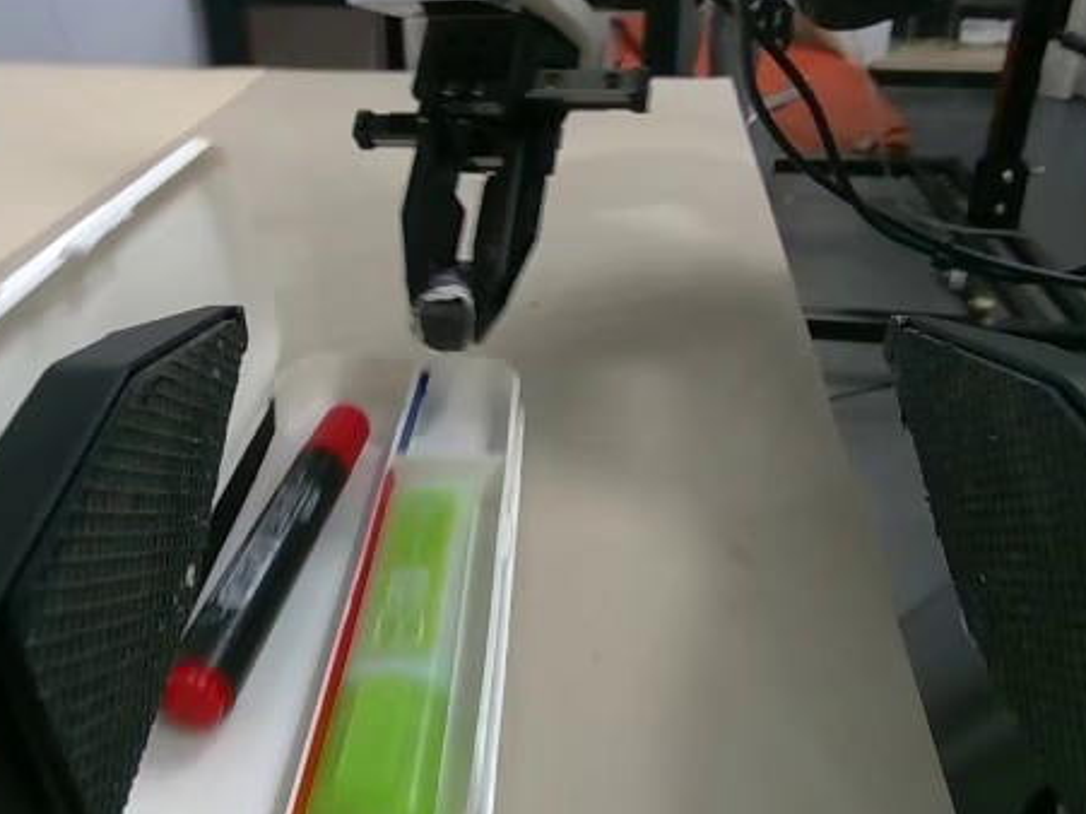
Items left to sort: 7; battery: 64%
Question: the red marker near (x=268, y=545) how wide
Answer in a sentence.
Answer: I'd put it at 18 millimetres.

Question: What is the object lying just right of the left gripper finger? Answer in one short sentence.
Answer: It is a marker pen.

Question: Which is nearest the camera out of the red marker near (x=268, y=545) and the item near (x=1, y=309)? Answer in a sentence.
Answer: The nearer one is the item near (x=1, y=309).

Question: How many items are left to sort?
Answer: 7 items

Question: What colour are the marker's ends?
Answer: Red

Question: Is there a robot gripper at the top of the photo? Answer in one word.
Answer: Yes

